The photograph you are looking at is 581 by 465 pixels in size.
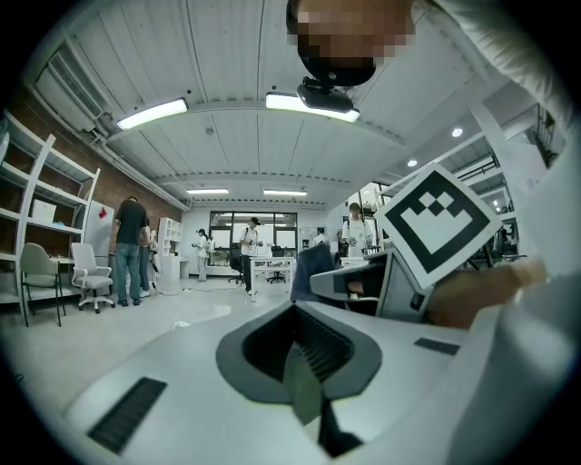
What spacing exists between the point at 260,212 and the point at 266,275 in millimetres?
2336

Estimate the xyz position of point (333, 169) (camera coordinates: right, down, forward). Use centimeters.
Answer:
(108.4, -158.2, 322.5)

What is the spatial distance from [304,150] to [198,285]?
4.22 metres

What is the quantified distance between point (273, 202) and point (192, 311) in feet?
14.36

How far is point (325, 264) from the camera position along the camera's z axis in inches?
6.82

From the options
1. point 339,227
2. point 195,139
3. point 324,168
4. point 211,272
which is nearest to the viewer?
point 195,139

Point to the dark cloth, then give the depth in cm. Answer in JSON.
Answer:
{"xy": [310, 264], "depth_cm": 18.0}

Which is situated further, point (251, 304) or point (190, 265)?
point (190, 265)

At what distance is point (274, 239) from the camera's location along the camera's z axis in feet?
16.90

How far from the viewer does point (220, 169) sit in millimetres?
3043

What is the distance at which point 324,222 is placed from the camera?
213.98 inches

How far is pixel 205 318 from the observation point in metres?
1.49

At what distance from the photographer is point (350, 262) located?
1.73m

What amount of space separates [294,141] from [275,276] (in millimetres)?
3877

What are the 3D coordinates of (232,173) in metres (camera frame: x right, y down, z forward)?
(-1.518, -1.505, 3.266)

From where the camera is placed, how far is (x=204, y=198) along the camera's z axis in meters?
4.52

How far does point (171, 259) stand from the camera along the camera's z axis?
3157mm
